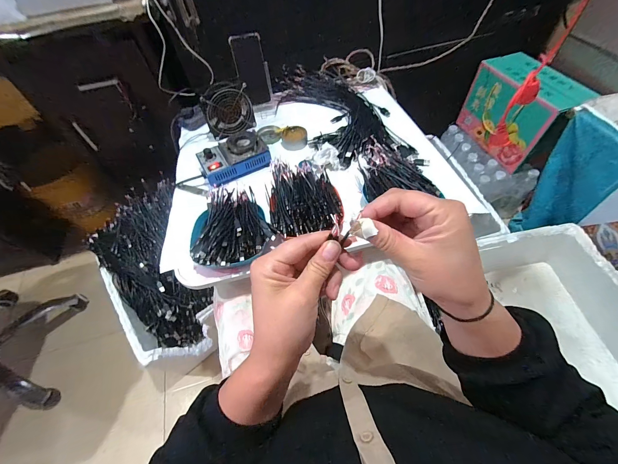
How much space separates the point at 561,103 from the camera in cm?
81.4

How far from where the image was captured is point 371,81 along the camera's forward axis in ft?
2.633

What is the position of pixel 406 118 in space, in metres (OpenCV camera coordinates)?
(0.252, -0.292, 0.709)

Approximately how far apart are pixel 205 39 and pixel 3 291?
1197 mm

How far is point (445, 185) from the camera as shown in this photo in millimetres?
575

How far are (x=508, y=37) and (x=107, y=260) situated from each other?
145.2cm

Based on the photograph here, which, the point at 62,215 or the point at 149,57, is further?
the point at 62,215

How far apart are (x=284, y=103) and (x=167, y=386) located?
93.6 centimetres

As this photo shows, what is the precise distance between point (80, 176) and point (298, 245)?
4.066 feet

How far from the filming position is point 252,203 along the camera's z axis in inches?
20.56

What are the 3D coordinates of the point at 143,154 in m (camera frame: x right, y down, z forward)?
(-0.519, -0.243, 0.858)

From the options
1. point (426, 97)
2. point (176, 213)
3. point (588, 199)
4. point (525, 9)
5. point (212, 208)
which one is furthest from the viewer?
point (426, 97)

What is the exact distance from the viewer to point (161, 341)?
784mm

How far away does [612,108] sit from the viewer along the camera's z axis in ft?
2.047

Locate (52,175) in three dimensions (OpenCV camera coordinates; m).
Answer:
(-0.959, -0.210, 1.023)

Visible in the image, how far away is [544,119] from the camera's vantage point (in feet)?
2.660

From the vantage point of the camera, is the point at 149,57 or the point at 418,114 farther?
the point at 418,114

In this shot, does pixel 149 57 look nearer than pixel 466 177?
Yes

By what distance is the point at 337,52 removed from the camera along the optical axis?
0.793 m

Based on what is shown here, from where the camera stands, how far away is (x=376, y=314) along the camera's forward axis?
1.595 feet

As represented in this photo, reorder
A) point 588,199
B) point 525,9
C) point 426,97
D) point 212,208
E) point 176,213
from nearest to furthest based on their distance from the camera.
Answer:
1. point 212,208
2. point 176,213
3. point 588,199
4. point 525,9
5. point 426,97

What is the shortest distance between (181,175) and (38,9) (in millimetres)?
411

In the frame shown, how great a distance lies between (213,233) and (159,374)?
0.668 meters
